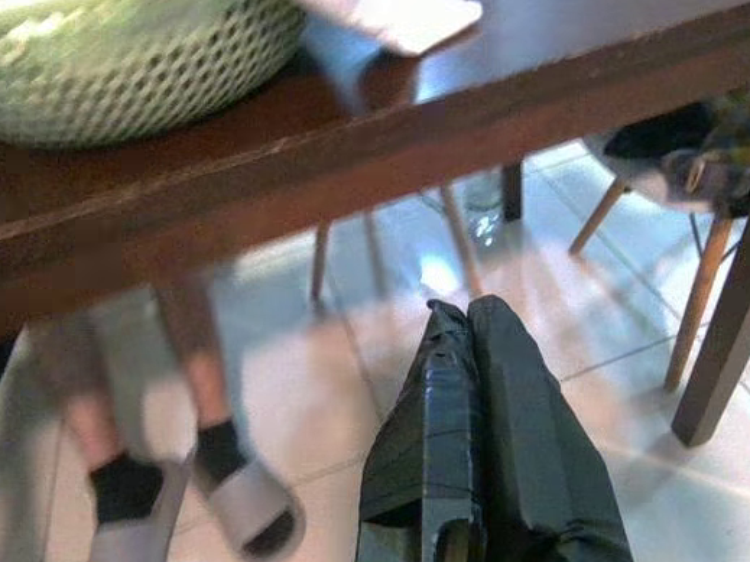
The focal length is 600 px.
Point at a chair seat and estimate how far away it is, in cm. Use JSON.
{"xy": [645, 175], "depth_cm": 77.6}
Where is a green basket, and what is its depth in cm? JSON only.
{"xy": [133, 57], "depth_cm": 30.0}
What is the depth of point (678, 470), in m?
0.88
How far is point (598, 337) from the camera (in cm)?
106.9
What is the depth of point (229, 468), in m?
0.87
